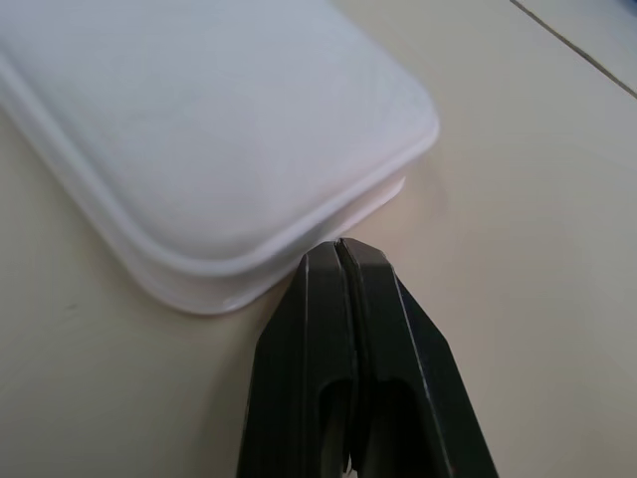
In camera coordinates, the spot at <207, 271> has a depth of 0.07 metres.
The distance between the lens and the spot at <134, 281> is 0.08 metres.
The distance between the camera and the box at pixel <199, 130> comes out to 0.08 metres.
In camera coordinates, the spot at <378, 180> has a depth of 0.09 metres.
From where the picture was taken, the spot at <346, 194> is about 0.09 metres away.
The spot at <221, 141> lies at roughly 0.08 metres from the camera.
